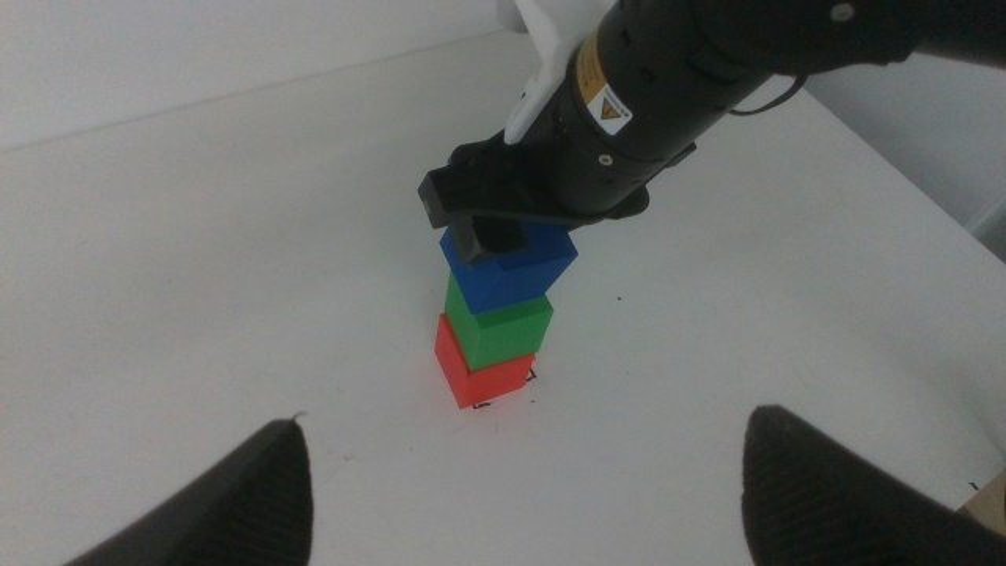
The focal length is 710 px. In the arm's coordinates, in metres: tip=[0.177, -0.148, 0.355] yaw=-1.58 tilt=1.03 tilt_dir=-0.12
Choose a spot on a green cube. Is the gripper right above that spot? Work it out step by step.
Green cube: pixel (500, 335)
Where the gripper would land: below the image
Offset right in the image ~ 0.033 m
Offset up in the image ~ 0.180 m
Image right, in the arm's axes = (cos(yaw), sin(yaw)) = (cos(-1.58), sin(-1.58)) = (-0.009, -1.000)
Image up, in the arm's axes = (-sin(yaw), cos(yaw)) = (1.000, -0.009)
Move = offset right * image right + offset up * image up = 0.033 * (-0.009, -1.000) + 0.180 * (1.000, -0.009) = (0.180, -0.035) m
Goal = tip + move = (0.177, -0.148) + (0.180, -0.035) = (0.357, -0.183) m
Distance to move = sqrt(0.180**2 + (-0.035)**2) = 0.183 m
Lined up (within 0.02 m)? 0.183 >= 0.02, so no
